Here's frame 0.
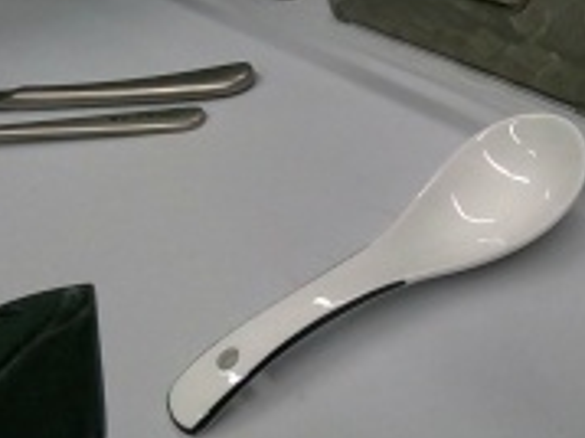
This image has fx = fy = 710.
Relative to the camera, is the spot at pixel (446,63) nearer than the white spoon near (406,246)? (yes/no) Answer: no
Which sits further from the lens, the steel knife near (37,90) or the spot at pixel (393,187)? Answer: the steel knife near (37,90)
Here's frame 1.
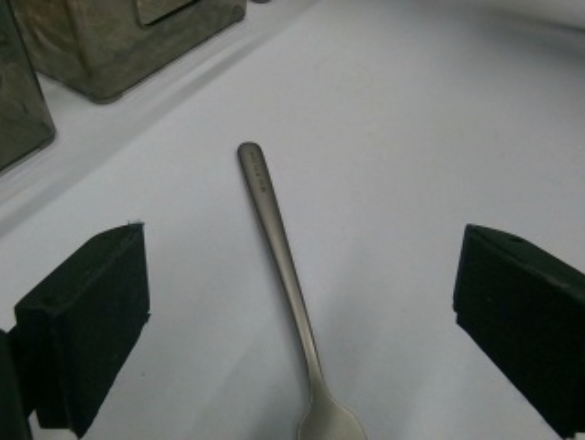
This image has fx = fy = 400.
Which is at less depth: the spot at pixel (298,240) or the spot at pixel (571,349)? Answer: the spot at pixel (571,349)
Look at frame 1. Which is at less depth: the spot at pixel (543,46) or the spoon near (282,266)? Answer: the spoon near (282,266)
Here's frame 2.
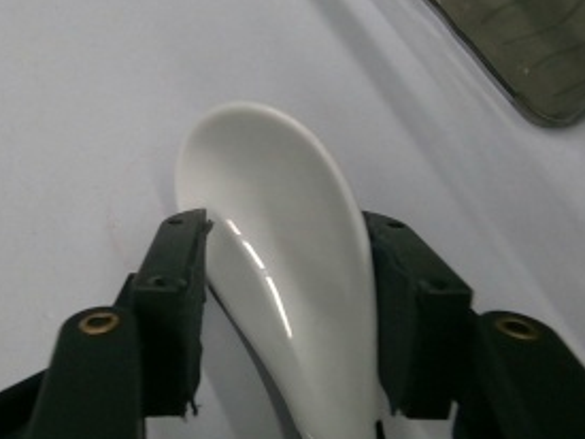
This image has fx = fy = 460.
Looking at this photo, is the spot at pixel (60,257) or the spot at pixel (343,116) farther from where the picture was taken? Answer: the spot at pixel (343,116)
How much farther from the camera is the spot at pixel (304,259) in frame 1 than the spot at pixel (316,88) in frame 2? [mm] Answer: 45 mm
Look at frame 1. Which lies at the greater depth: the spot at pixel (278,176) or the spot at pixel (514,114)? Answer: the spot at pixel (514,114)
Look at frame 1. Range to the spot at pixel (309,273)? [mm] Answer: approximately 171 mm
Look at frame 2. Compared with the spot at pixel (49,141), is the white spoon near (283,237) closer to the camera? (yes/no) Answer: yes
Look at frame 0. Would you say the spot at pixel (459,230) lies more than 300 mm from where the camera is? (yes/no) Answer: no
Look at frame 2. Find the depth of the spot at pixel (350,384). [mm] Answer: approximately 84 mm
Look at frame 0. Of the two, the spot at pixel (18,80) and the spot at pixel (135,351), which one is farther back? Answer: the spot at pixel (18,80)
